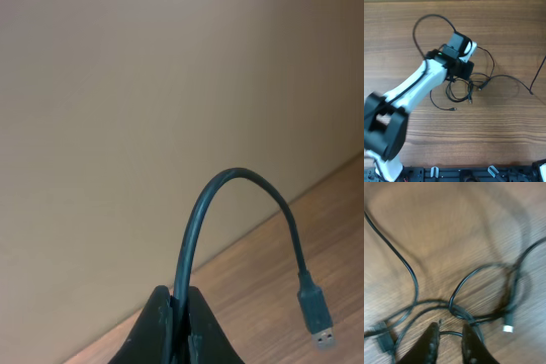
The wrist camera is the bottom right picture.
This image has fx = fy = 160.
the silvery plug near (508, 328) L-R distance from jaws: right: 6.2 cm
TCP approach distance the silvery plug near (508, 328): 6.3 cm
